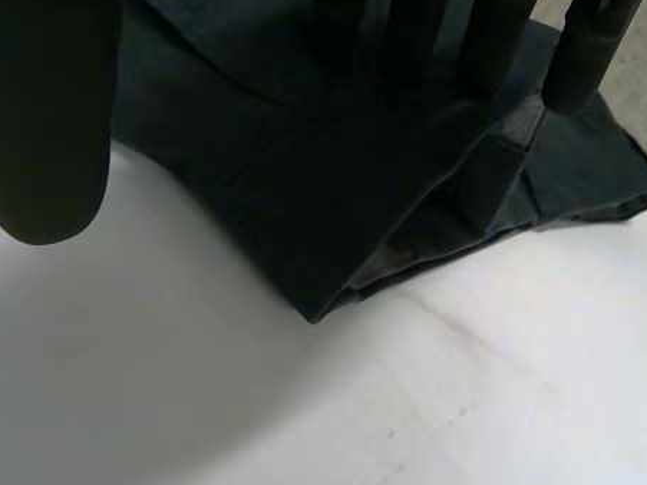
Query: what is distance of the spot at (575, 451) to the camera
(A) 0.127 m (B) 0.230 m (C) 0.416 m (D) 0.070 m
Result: B
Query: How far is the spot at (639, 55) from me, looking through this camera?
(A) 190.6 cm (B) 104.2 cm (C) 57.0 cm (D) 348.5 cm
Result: C
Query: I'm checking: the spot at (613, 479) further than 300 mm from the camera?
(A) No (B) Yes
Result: A
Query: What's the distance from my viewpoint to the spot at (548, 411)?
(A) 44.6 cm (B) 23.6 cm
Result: B
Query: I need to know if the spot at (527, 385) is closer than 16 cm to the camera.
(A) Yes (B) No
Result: B
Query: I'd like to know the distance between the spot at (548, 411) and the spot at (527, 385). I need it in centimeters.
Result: 1.3 cm
